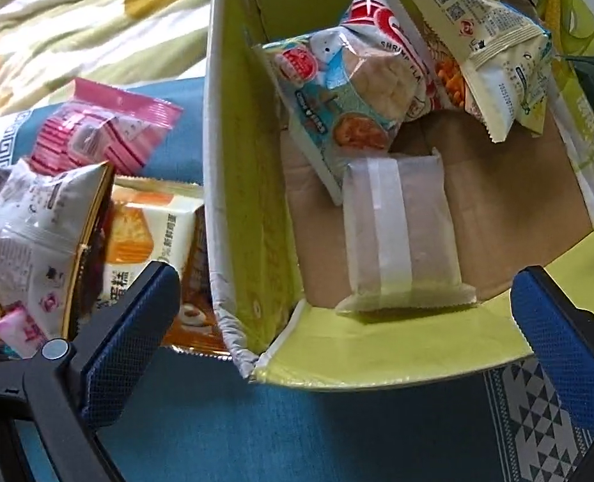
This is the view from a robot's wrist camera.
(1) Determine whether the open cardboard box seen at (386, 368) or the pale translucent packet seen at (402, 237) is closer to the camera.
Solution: open cardboard box
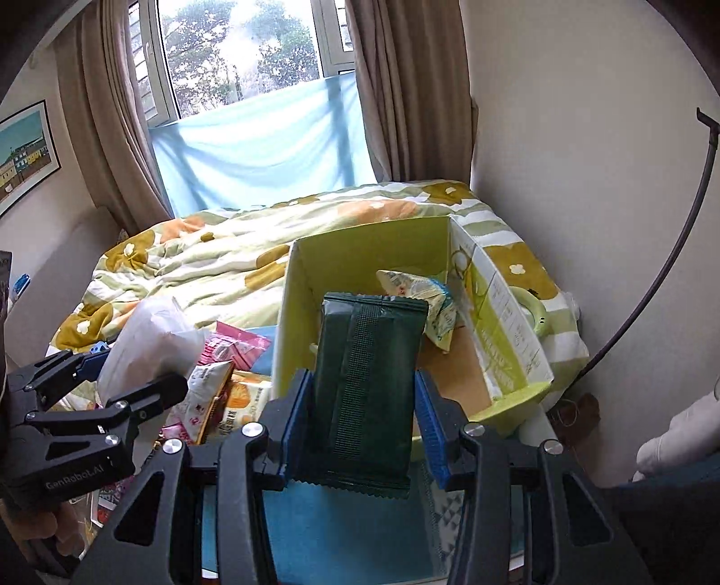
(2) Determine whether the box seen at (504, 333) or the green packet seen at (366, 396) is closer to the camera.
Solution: green packet
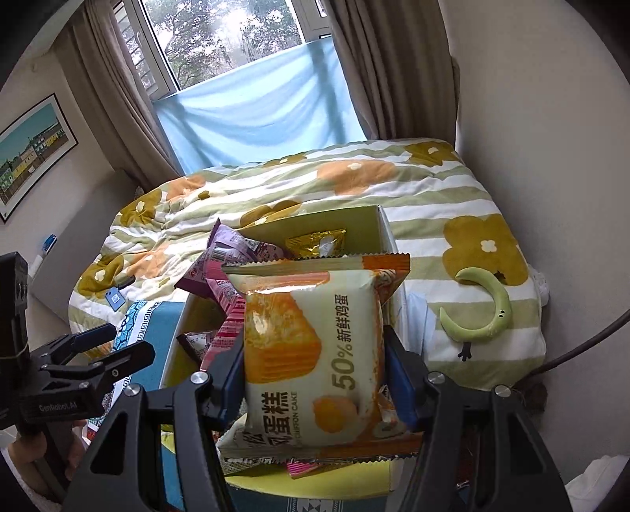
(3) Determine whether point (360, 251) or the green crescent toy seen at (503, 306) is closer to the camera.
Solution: point (360, 251)
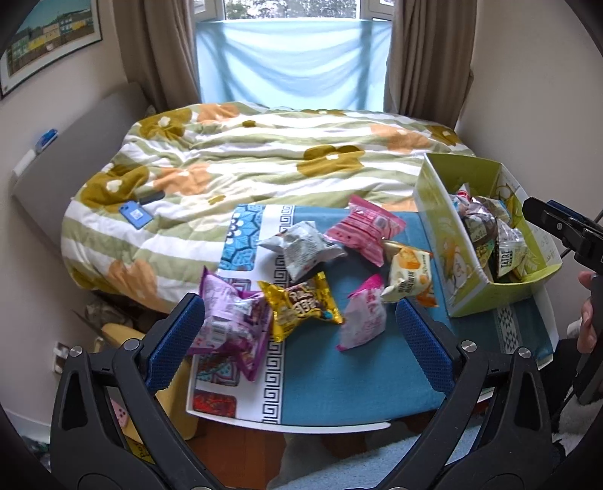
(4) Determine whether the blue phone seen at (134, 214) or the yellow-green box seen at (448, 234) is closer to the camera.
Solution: yellow-green box
